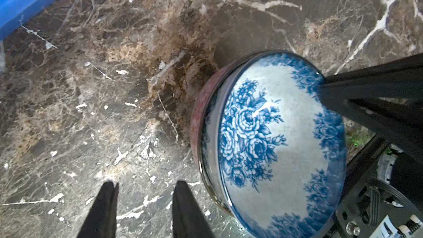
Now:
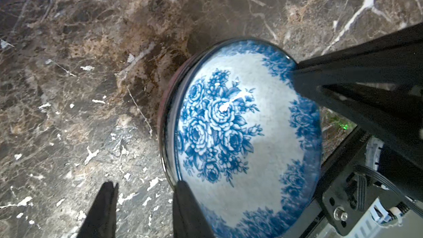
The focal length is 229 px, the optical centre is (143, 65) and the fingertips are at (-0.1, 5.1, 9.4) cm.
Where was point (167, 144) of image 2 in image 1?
[205, 146]
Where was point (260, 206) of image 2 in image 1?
[287, 212]
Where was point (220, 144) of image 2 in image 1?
[245, 151]
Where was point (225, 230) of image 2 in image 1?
[259, 230]
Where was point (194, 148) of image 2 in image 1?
[222, 153]
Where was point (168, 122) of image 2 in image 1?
[207, 125]
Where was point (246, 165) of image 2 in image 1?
[270, 173]
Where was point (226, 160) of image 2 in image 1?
[251, 167]
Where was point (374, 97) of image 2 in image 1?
[398, 112]
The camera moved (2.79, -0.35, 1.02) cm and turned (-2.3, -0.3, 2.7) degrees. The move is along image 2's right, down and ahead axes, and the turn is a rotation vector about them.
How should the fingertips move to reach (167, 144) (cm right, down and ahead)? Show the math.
Same point in image 1: (205, 146)
Lens distortion: small
Without the rotation = (205, 146) rotated by (2.3, 0.3, -2.7) degrees = (209, 133)
Disparity in x = 209 − 167 = 42 px
Pixels from centre = 209 − 143 = 66 px
Depth = (focal length × move right − pixels from centre × move ahead) / disparity = (229 × 2.79 − 66 × 1.02) / 42 = (638.91 − 67.32) / 42 = 571.59 / 42 = 13.6 cm
Right of the camera ≈ 1.4 cm
Down from the camera ≈ 4.4 cm
From the fingertips = (right, down, depth) − fingertips = (1.4, 4.4, 13.6) − (-0.1, 5.1, 9.4) = (1.5, -0.7, 4.2) cm
Between the fingers? no
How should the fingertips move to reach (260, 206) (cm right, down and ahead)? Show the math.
Same point in image 1: (287, 212)
Lens distortion: small
Without the rotation = (287, 212) rotated by (2.3, 0.3, -2.7) degrees = (292, 193)
Disparity in x = 292 − 260 = 32 px
Pixels from centre = 292 − 143 = 149 px
Depth = (focal length × move right − pixels from centre × move ahead) / disparity = (229 × 2.79 − 149 × 1.02) / 32 = (638.91 − 151.98) / 32 = 486.93 / 32 = 15.2 cm
Right of the camera ≈ 7.8 cm
Down from the camera ≈ 8.8 cm
From the fingertips = (right, down, depth) − fingertips = (7.8, 8.8, 15.2) − (-0.1, 5.1, 9.4) = (7.9, 3.7, 5.8) cm
Between the fingers? no
